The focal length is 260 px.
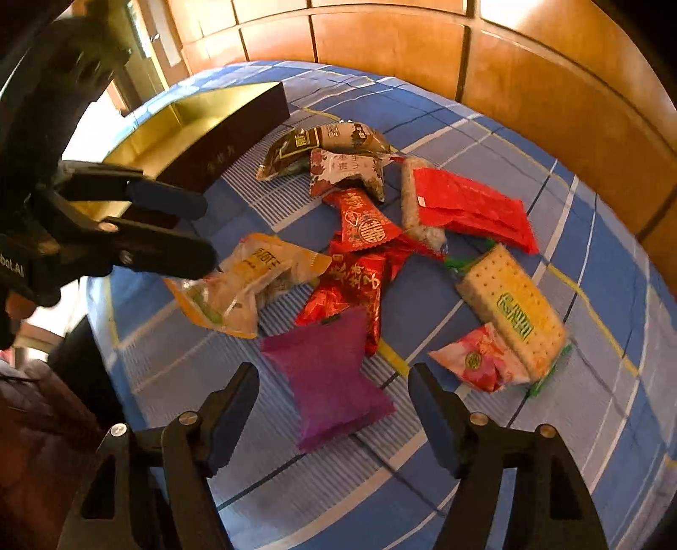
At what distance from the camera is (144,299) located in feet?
0.53

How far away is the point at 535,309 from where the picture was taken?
128 mm

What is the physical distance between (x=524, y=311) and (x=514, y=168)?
7.56 inches

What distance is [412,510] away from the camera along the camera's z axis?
98mm

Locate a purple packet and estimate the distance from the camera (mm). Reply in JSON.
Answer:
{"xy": [330, 372], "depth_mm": 113}

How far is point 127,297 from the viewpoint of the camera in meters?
0.17

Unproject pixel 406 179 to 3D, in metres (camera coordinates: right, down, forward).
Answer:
(0.055, -0.087, 0.174)

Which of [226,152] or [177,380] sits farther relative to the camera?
[226,152]

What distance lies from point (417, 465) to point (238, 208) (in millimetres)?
219

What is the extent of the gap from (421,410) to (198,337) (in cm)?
13.4

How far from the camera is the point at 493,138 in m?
0.24

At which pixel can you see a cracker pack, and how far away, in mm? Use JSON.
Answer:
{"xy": [511, 304], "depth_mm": 131}

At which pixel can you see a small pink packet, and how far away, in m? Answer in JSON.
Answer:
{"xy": [477, 359], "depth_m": 0.113}

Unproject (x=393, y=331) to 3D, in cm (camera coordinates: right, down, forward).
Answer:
(3.5, 2.0, 14.6)

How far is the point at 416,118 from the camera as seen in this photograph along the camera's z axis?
25.2 cm

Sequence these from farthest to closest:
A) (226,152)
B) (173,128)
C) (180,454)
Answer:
(173,128), (226,152), (180,454)

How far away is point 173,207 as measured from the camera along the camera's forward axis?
0.14m

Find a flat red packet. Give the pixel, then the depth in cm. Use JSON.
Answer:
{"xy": [469, 207], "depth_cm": 15.5}

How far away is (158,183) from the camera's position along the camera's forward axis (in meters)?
0.12

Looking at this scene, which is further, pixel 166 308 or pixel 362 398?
pixel 166 308

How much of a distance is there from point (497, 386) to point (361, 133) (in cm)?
21.1
